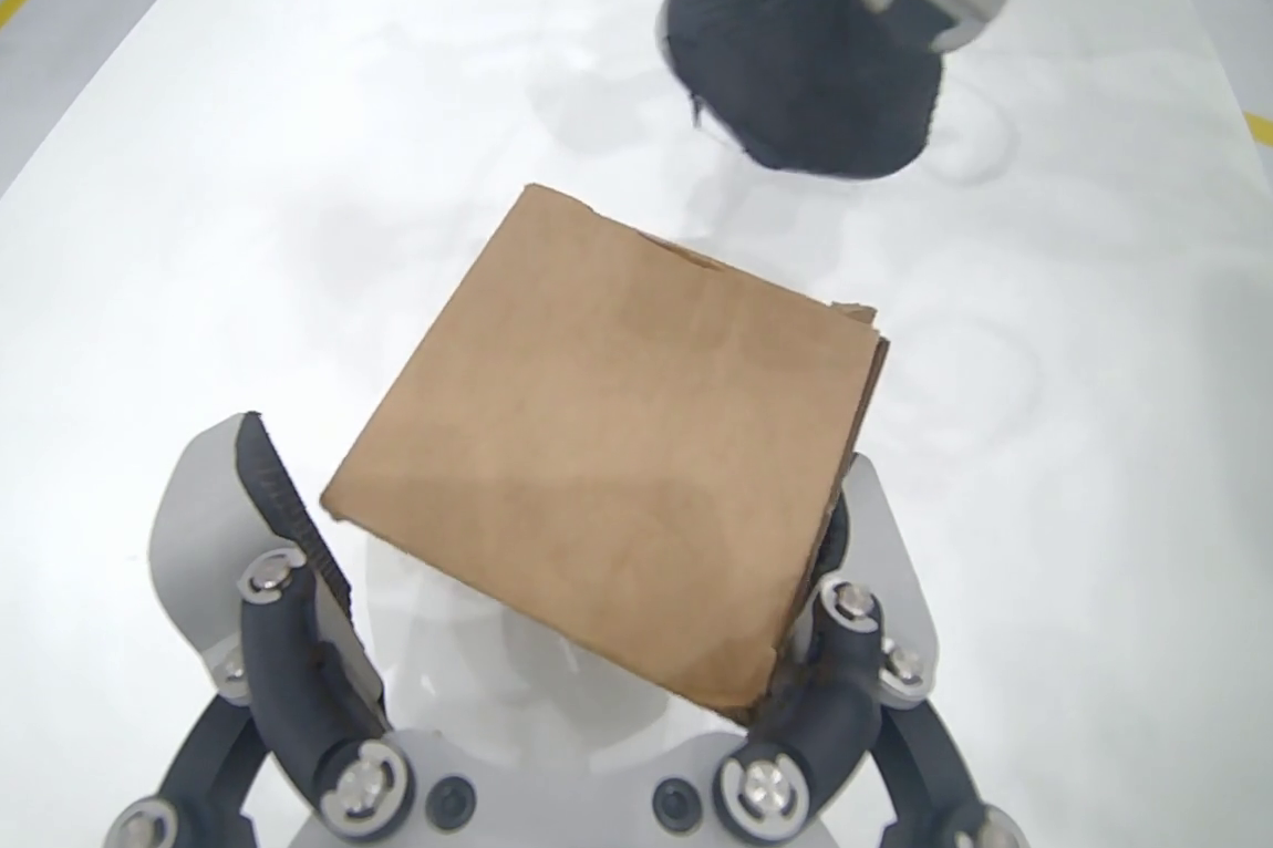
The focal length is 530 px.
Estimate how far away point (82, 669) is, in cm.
15.0
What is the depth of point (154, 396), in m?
0.181
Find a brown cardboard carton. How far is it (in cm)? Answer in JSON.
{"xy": [619, 432], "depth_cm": 9.7}
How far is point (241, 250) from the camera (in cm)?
20.2
